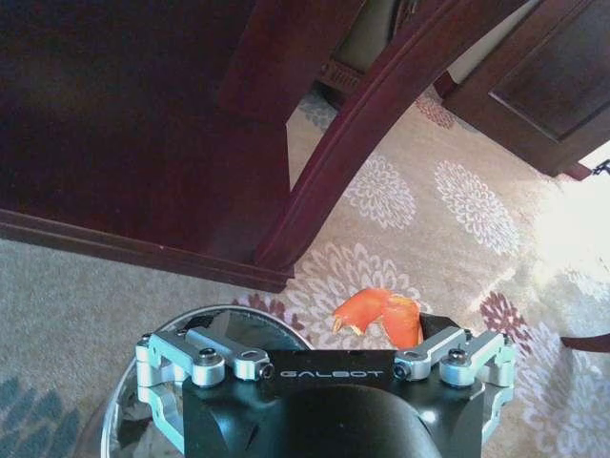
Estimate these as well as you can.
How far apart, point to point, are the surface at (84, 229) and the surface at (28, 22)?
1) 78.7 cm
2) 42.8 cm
2) 42.8 cm

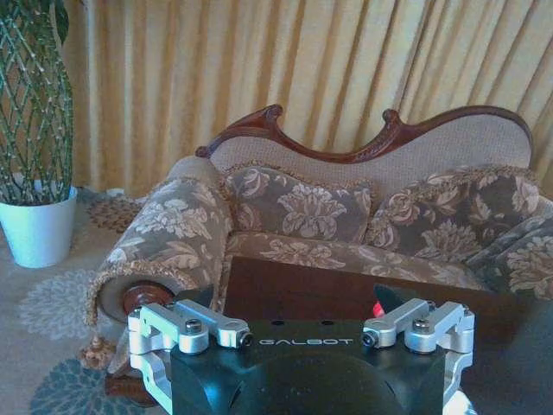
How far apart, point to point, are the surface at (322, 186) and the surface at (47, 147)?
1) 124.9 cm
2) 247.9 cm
1) 124.9 cm

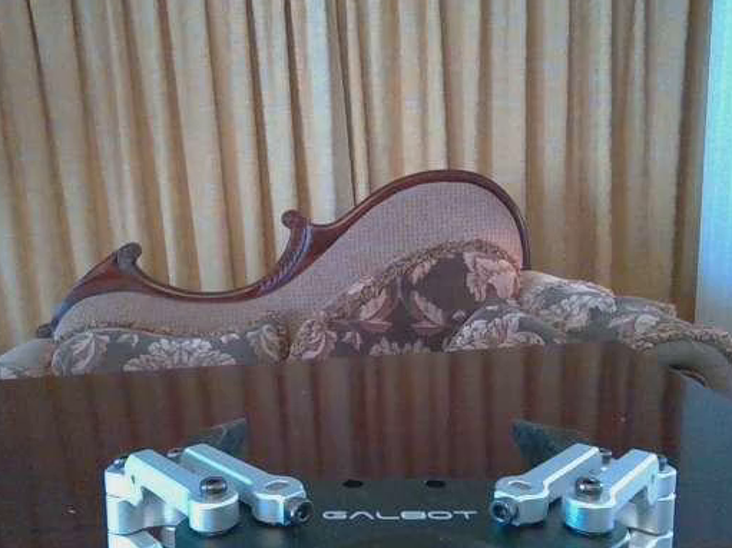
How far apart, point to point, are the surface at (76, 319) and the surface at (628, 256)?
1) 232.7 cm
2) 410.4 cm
1) 232.7 cm

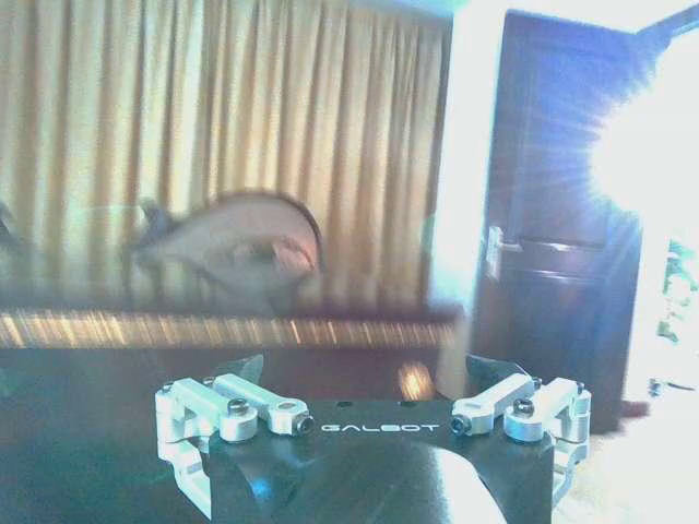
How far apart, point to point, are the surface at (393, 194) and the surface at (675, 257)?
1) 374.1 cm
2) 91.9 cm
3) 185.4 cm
3) 185.4 cm

